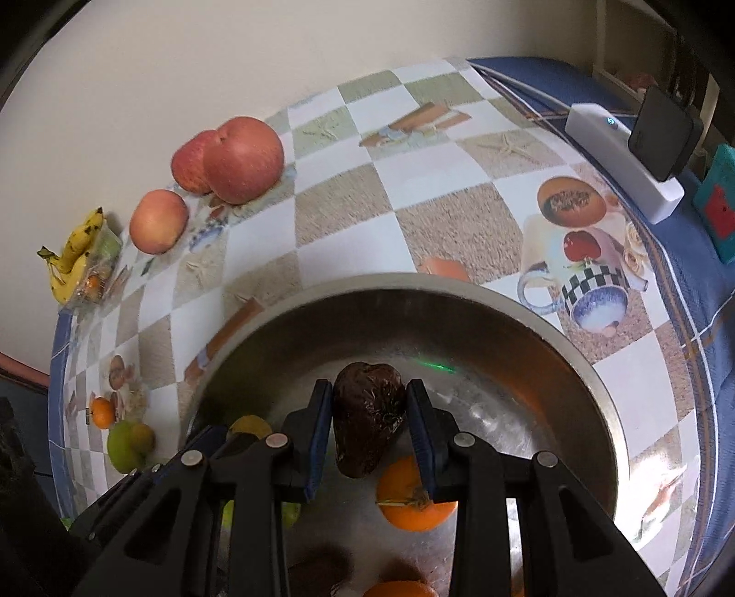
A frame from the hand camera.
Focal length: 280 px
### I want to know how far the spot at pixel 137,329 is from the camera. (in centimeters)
approx. 22.6 centimeters

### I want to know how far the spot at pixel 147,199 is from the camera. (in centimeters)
approx. 21.3 centimeters

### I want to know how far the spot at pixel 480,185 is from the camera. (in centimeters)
approx. 15.5 centimeters

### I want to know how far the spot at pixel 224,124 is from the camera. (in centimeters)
approx. 18.6 centimeters

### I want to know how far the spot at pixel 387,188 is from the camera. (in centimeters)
approx. 17.6 centimeters

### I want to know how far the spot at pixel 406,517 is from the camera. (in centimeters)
approx. 9.3 centimeters

